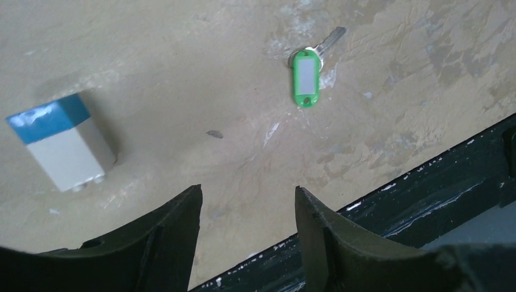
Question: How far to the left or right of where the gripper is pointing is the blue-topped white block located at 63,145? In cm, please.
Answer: Left by 12.4 cm.

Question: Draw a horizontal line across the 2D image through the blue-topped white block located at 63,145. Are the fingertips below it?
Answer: Yes.

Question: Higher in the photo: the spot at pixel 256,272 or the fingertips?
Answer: The fingertips.

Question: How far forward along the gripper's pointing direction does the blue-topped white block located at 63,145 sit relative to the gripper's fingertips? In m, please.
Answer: 0.035 m.

